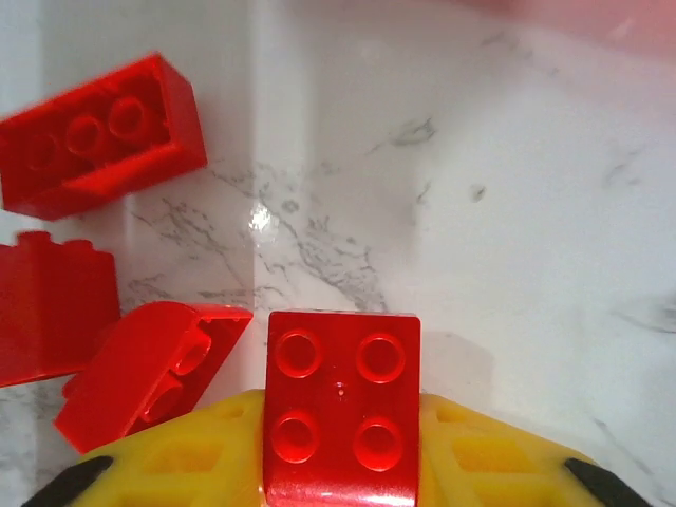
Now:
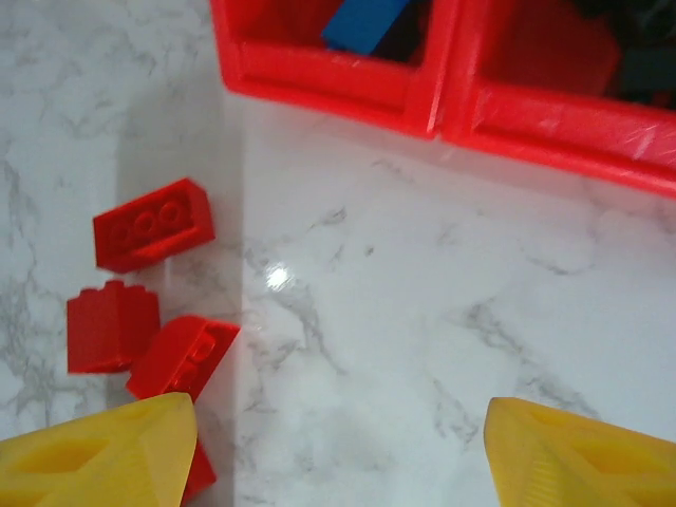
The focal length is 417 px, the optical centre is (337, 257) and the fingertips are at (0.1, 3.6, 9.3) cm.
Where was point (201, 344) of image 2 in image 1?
[190, 347]
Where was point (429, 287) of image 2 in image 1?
[589, 259]
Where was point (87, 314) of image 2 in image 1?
out of view
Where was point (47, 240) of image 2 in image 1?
out of view
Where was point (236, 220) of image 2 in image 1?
[242, 134]
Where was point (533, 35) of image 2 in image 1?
out of view
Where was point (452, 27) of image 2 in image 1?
out of view
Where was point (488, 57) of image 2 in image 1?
out of view
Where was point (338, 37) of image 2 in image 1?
out of view
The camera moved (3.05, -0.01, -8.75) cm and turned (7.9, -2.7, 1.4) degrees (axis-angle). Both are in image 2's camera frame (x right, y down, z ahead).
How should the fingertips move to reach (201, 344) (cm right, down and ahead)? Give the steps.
Same point in image 1: (190, 347)
Lens distortion: small
With the camera's turn undone = (190, 347) rotated by (-7.9, 2.7, -1.4) degrees = (209, 411)
Disparity in y = 411 - 344 = 67 px
Pixels from centre = 411 - 257 = 154 px
Depth = (focal length × move down - pixels from centre × move ahead) / disparity = (417 × (-0.01) - 154 × (-8.75)) / 67 = (-4.17 - (-1347.5)) / 67 = 1343.33 / 67 = 20.0 cm
Right of the camera = (x - centre x) × depth / focal length = (201 - 337) × 20.0 / 417 = -6.5 cm
Down from the camera = (y - centre y) × depth / focal length = (344 - 257) × 20.0 / 417 = 4.2 cm
Offset = (right, down, depth) - fingertips = (-6.5, 4.2, 20.0) - (0.1, 3.6, 9.3) = (-6.6, 0.6, 10.7) cm
Would closing now pinch that exact spot? no
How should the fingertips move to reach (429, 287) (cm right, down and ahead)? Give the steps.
Same point in image 1: (589, 259)
Lens distortion: small
With the camera's turn undone = (589, 259) rotated by (-7.9, 2.7, -1.4) degrees = (620, 311)
Disparity in x = 620 - 429 = 191 px
Pixels from centre = 620 - 337 = 283 px
Depth = (focal length × move right - pixels from centre × move ahead) / disparity = (417 × 3.05 - 283 × (-8.75)) / 191 = (1271.85 - (-2476.25)) / 191 = 3748.1 / 191 = 19.6 cm
Right of the camera = (x - centre x) × depth / focal length = (429 - 337) × 19.6 / 417 = 4.3 cm
Down from the camera = (y - centre y) × depth / focal length = (287 - 257) × 19.6 / 417 = 1.4 cm
Offset = (right, down, depth) - fingertips = (4.3, 1.4, 19.6) - (0.1, 3.6, 9.3) = (4.2, -2.2, 10.3) cm
Would closing now pinch that exact spot? no
